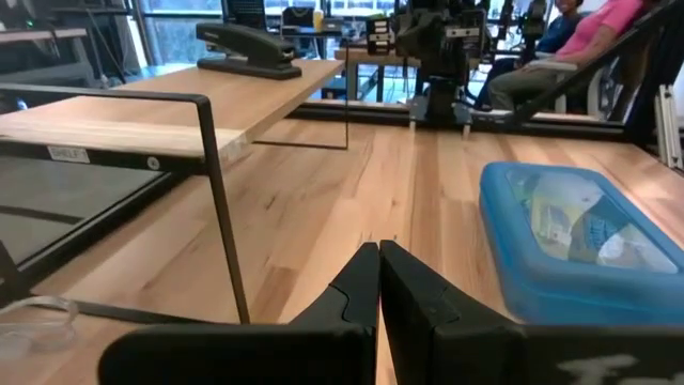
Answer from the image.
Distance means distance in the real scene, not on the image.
1. Could you work out the distance between the spot at (387, 234) and the spot at (324, 189)? Answer in a sentence.
The segment joining the spot at (387, 234) and the spot at (324, 189) has a length of 130 millimetres.
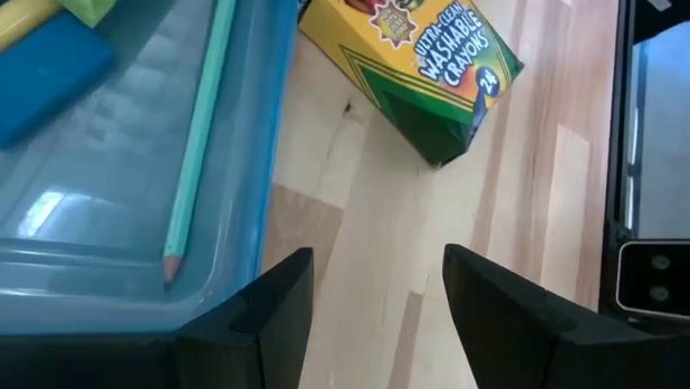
2. Could you work out the distance between the spot at (673, 62) and the spot at (219, 45)? Answer in a sentence.
The segment joining the spot at (673, 62) and the spot at (219, 45) has a length of 2780 millimetres.
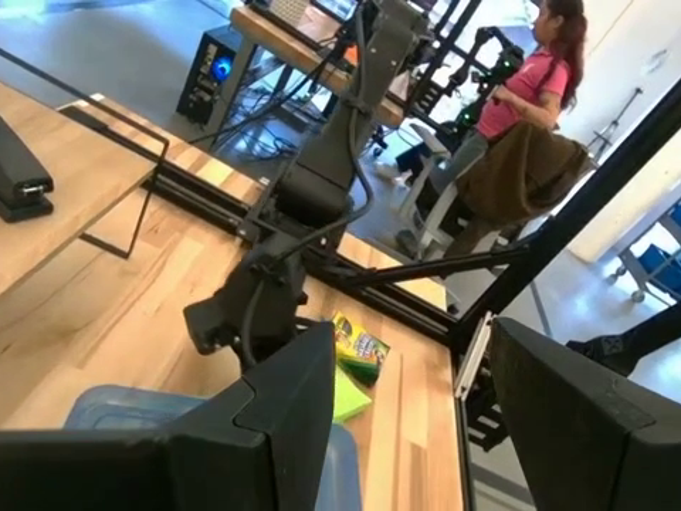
3. Could you work out the distance between the spot at (633, 284) and the spot at (552, 409)? Answer in a sentence.
The segment joining the spot at (633, 284) and the spot at (552, 409) has a length of 5389 millimetres.
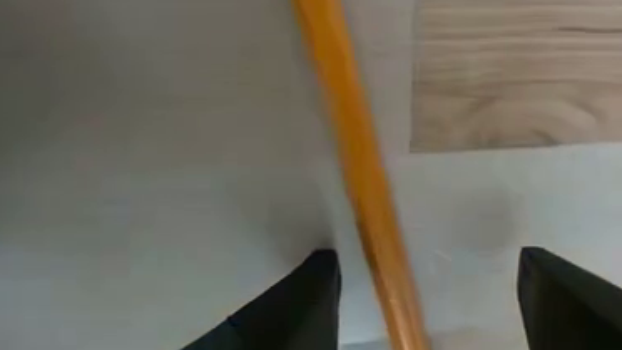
4. Could you work out the distance between the spot at (482, 223) and the spot at (281, 149)? Answer in a sentence.
The segment joining the spot at (482, 223) and the spot at (281, 149) has a length of 45 millimetres.
